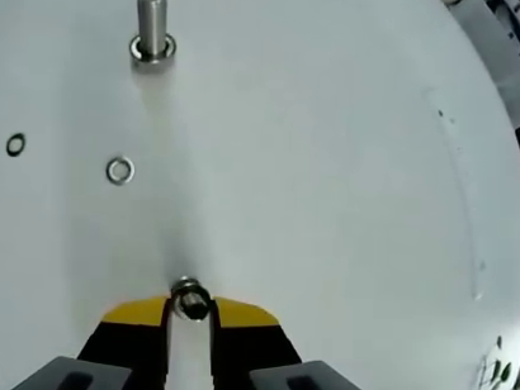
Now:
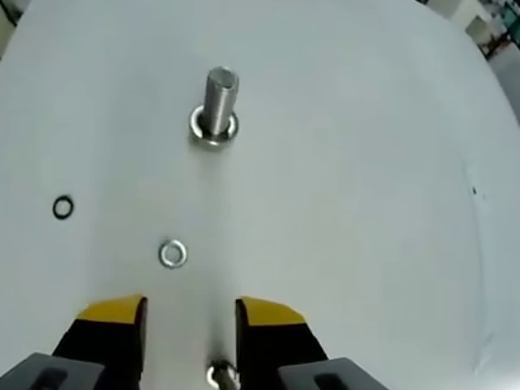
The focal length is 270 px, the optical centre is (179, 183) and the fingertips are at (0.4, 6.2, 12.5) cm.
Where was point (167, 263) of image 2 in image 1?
[115, 178]
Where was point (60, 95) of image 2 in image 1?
[12, 53]
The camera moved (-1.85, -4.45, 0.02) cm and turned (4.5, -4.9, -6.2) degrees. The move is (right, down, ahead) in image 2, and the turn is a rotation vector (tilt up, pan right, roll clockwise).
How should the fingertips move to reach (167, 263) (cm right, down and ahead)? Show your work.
Match in image 1: (115, 178)
Lens distortion: small
Corrected for the turn = (115, 178) rotated by (-4.5, 4.9, 6.2) degrees = (139, 194)
Shift in y = 194 − 263 = -69 px
Pixels from centre = 194 − 183 = 11 px
Depth = (focal length × move down − pixels from centre × move ahead) / shift = (270 × (-4.45) − 11 × 0.02) / (-69) = (-1201.5 − 0.22) / (-69) = -1201.72 / (-69) = 17.4 cm
Right of the camera ≈ -0.7 cm
Down from the camera ≈ 5.3 cm
Offset = (right, down, depth) − fingertips = (-0.7, 5.3, 17.4) − (0.4, 6.2, 12.5) = (-1.1, -0.9, 4.9) cm
Would closing now pinch that exact spot? no
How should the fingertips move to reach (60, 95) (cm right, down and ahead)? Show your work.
Match in image 1: (12, 53)
Lens distortion: too large to triangulate
Estimated depth ≈ 22.2 cm
Right of the camera ≈ -10.9 cm
Down from the camera ≈ -8.1 cm
Offset = (right, down, depth) − fingertips = (-10.9, -8.1, 22.2) − (0.4, 6.2, 12.5) = (-11.3, -14.3, 9.7) cm
Would closing now pinch that exact spot? no
